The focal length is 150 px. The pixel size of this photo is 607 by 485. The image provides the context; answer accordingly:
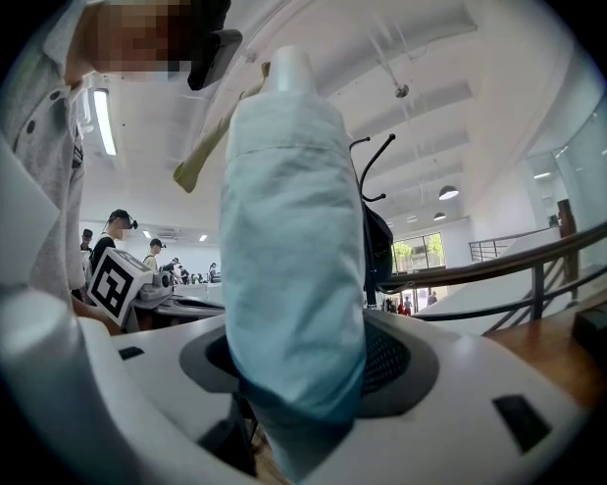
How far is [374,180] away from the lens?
4227mm

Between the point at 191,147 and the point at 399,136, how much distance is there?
4.431 meters

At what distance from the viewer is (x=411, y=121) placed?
7.006 ft

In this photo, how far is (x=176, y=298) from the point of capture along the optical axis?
165 millimetres

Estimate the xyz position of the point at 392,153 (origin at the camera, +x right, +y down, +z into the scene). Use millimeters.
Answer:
(2300, -2306, 3135)

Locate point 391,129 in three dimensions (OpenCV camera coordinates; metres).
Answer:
(1.928, -2.473, 2.482)

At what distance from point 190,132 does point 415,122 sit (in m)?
4.394

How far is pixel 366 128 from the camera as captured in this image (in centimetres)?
259.8

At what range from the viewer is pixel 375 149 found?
3.136m

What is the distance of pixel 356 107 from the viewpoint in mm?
2120

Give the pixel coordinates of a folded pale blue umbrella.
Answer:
(293,238)

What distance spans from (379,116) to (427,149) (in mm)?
1712

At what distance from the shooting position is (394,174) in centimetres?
385.0

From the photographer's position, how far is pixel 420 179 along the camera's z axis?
149.46 inches
